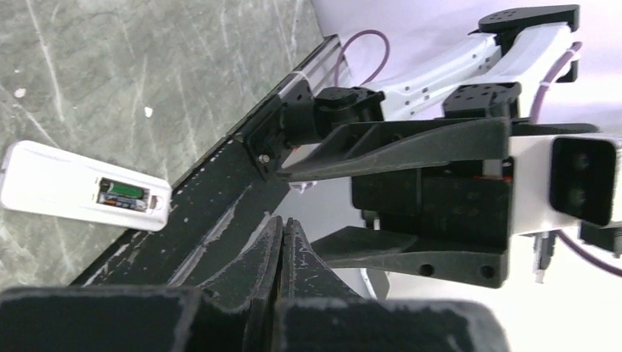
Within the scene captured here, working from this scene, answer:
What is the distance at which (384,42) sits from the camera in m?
0.714

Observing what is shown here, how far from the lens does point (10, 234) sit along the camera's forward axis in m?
0.246

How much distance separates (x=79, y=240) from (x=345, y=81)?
1.954 ft

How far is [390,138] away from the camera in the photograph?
22.6cm

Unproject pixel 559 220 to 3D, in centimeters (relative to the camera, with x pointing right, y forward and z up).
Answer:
(13.9, 20.6, -2.5)

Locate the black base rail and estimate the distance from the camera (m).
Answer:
(223,190), 0.431 m

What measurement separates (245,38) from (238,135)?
0.134 m

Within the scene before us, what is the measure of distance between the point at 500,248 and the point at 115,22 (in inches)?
13.96

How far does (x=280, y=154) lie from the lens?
522mm

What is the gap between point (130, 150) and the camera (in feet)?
1.083

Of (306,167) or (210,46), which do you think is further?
(210,46)

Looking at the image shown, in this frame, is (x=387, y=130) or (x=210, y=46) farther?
(x=210, y=46)

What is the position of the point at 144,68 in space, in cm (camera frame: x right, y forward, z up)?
(-16.1, 34.9, 10.4)

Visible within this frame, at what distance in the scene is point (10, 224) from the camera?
246 millimetres

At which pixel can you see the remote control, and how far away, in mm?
[70, 185], 263 mm

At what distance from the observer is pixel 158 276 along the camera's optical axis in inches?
13.60

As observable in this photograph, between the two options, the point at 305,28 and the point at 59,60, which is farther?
the point at 305,28

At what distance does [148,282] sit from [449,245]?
10.64 inches

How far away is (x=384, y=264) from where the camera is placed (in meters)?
0.206
